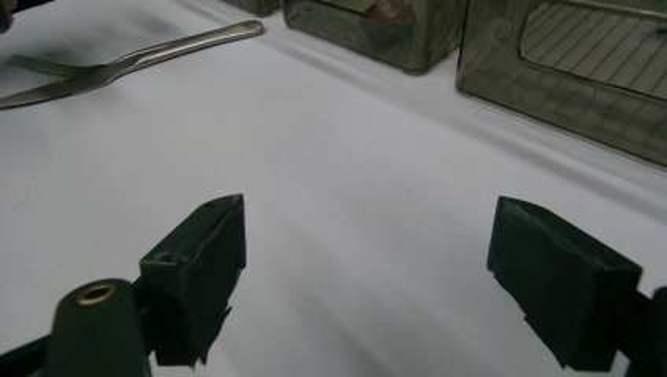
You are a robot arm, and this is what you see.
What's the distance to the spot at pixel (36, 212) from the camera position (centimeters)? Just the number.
19.0
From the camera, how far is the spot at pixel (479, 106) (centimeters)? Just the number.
19.9
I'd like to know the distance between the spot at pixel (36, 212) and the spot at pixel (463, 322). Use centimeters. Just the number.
22.6
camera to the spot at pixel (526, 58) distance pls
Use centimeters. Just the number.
17.2
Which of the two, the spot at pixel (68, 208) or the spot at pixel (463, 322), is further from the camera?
spot at pixel (68, 208)
